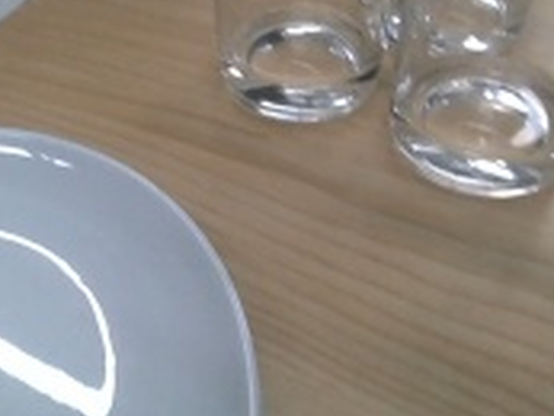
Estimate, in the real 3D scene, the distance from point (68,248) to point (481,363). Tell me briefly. Straight line: 12.5 centimetres.
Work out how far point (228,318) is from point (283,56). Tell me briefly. 10.7 centimetres
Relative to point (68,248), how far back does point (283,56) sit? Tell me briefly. Close to 3.6 centimetres.
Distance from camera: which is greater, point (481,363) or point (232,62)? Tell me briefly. Probably point (232,62).
